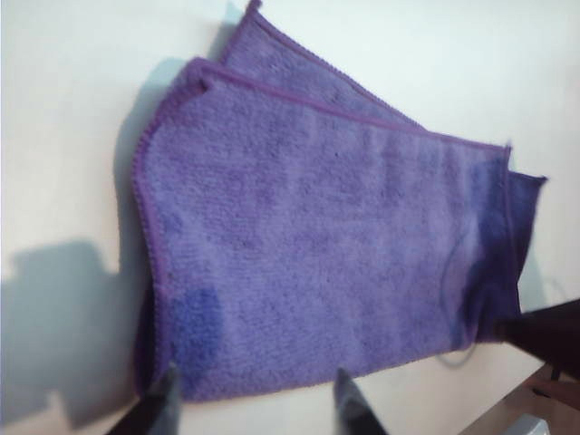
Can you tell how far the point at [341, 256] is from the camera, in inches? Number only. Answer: 8.3
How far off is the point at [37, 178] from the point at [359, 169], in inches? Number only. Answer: 5.5
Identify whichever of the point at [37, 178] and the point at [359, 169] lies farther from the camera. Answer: point at [359, 169]
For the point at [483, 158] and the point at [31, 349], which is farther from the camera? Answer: point at [483, 158]
